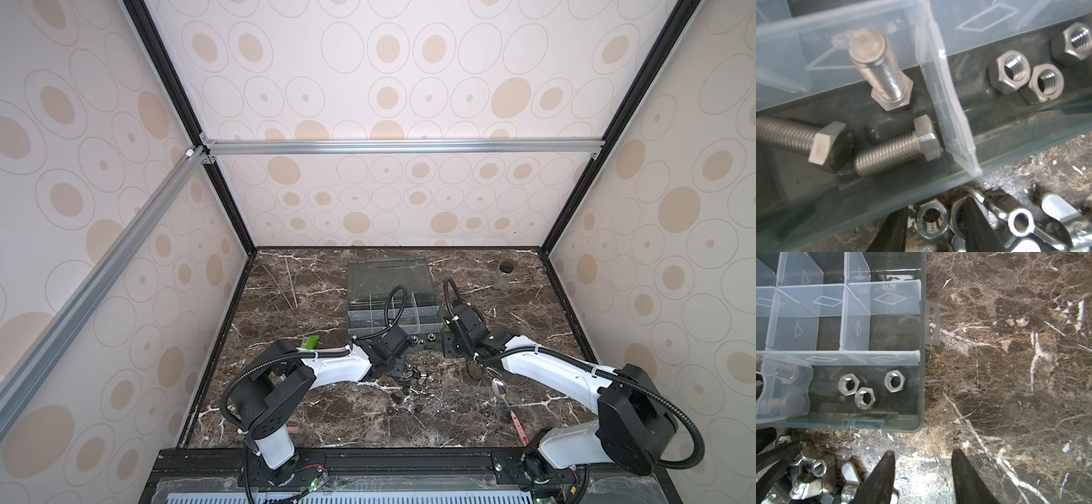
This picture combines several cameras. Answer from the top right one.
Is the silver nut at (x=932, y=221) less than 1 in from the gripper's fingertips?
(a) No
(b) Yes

(b) Yes

